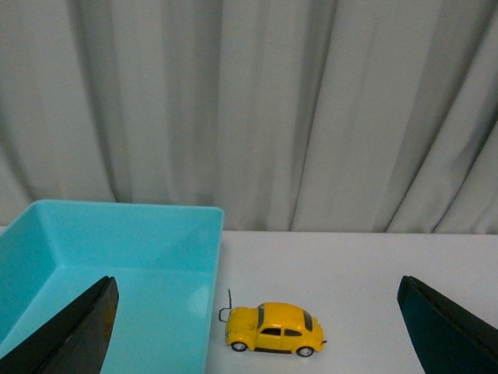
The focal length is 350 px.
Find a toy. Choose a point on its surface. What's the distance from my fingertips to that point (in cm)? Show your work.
Where the fingertips would meet: at (251, 279), depth ≈ 10.2 cm
Toy: at (275, 327), depth ≈ 35.5 cm
Ahead = object depth − fingertip depth = 35.5 − 10.2 = 25.3 cm
Right of the fingertips ≈ 4.6 cm
Down from the fingertips ≈ 10.2 cm
Straight-line distance = √(ahead² + right² + down²) = √(25.3² + 4.6² + 10.2²) = 27.7 cm
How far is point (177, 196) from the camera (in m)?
0.531
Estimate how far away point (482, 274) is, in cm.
49.1
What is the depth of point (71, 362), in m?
0.075
